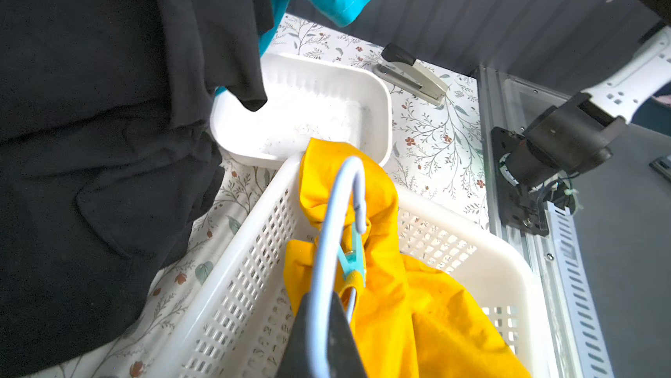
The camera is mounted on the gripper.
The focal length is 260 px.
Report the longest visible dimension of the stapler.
0.141 m
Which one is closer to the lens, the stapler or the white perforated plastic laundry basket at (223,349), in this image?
the white perforated plastic laundry basket
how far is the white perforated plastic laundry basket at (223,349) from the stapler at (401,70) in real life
0.504 m
